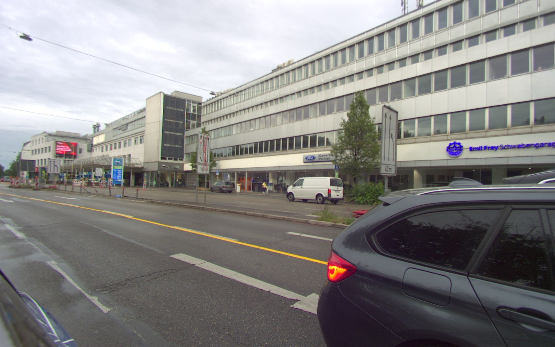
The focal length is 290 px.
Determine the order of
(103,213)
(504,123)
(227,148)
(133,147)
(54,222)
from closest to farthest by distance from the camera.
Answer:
(54,222), (103,213), (504,123), (227,148), (133,147)

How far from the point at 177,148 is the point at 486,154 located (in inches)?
2122

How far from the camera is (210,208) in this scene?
1308 centimetres

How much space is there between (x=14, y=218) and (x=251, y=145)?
1447 inches

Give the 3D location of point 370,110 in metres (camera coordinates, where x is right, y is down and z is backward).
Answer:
(9.35, -5.86, -27.84)

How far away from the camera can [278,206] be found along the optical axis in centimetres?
1736

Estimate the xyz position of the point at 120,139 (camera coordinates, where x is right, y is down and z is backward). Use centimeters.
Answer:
(-4031, -854, -7642)

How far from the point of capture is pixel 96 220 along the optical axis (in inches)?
392

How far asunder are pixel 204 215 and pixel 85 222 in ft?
12.9

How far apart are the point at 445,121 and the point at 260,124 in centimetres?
2553

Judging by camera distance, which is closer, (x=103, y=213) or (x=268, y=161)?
(x=103, y=213)

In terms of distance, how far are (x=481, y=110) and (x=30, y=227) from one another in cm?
2872

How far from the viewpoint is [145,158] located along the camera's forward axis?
63.1 meters

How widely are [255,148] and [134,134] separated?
3652 cm

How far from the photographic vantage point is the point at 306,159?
1324 inches

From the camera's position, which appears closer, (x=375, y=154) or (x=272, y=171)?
(x=375, y=154)

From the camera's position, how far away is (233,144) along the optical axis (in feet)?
153

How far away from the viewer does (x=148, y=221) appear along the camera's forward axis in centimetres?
980

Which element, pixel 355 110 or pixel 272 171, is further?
pixel 272 171

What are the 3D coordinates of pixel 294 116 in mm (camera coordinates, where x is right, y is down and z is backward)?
(2669, -6788, -36203)

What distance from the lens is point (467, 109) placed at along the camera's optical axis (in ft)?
71.3

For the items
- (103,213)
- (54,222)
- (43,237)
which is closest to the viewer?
(43,237)

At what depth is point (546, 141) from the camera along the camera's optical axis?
1817 centimetres
